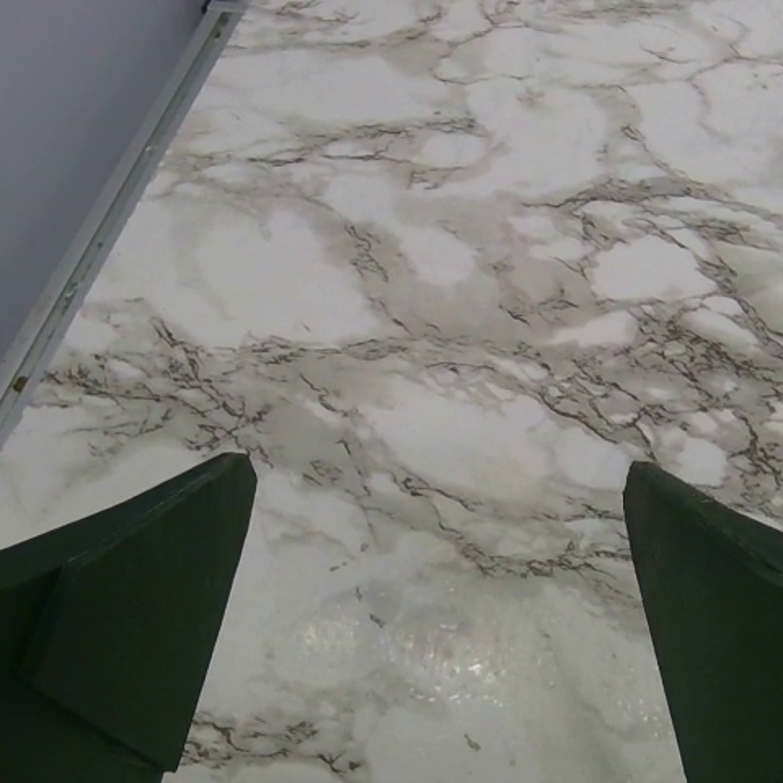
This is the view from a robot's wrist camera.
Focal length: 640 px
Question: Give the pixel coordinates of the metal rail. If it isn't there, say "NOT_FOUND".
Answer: (79,294)

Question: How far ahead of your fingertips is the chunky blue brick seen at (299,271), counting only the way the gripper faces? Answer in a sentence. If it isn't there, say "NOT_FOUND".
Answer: NOT_FOUND

